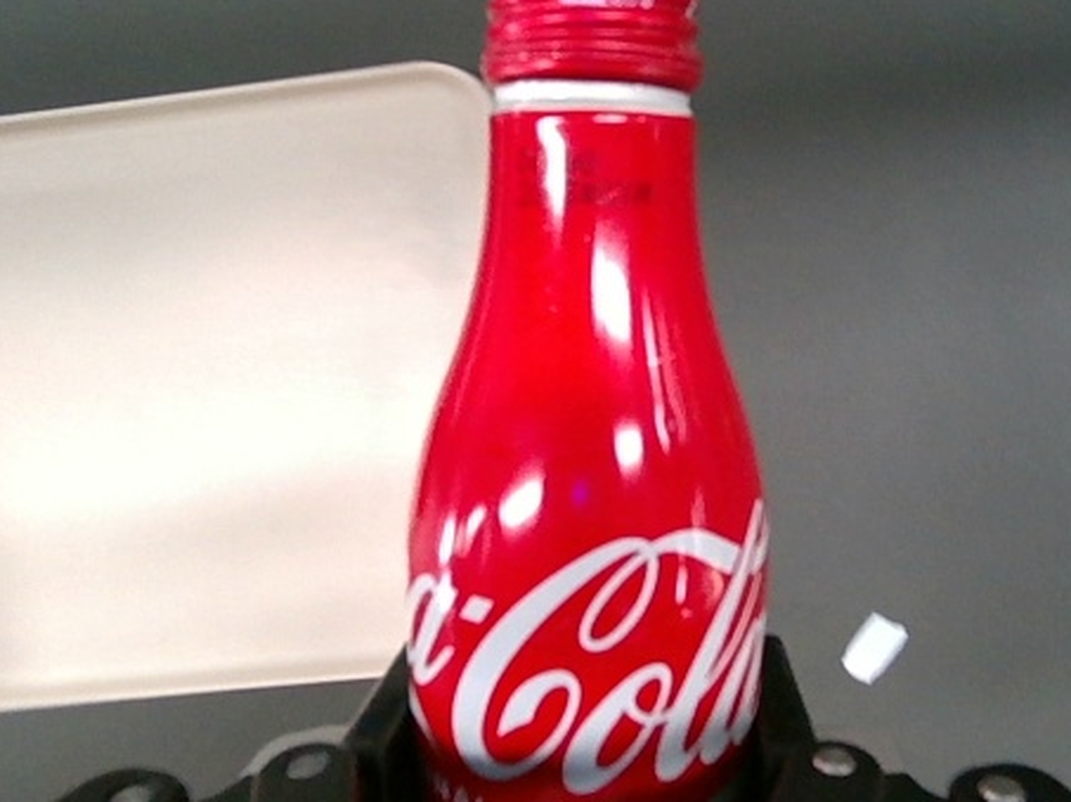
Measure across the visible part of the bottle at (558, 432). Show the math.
Actual span ≈ 4.1 cm
Edge pixels: (431, 429), (750, 438)
Apparent span = sqrt((750 - 431)^2 + (438 - 429)^2) = 319 px
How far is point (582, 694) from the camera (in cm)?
10.6
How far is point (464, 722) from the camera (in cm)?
11.1
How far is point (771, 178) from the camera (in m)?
0.40
